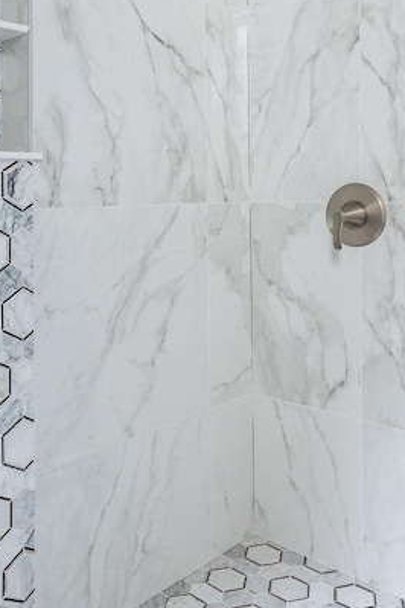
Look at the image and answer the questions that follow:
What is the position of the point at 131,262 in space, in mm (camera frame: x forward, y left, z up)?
(1694, 160, 98)

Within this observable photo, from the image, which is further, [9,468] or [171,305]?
[171,305]

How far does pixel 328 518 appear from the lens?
1.99 metres

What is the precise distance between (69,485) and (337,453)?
2.25 feet

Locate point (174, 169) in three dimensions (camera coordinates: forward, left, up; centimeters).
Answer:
(178, 7, 32)

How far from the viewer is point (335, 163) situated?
6.00ft

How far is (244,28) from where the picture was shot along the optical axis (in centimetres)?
193

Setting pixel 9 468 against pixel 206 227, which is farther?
pixel 206 227

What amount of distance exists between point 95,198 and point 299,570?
3.48 ft

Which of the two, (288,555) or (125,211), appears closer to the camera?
(125,211)

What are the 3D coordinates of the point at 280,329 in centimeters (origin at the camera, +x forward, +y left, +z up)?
(202, -20, -6)

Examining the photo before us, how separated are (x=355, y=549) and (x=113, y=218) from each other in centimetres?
99

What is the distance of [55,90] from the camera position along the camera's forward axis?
1.46 m

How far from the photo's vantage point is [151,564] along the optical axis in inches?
73.0

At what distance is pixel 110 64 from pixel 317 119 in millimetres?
560

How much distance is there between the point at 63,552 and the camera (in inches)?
63.8

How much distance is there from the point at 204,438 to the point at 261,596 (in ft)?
1.20

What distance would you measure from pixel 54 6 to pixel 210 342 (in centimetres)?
92

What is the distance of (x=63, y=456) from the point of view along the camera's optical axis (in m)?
1.59

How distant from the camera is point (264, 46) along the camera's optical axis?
1.91 meters

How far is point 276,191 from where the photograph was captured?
6.45 ft
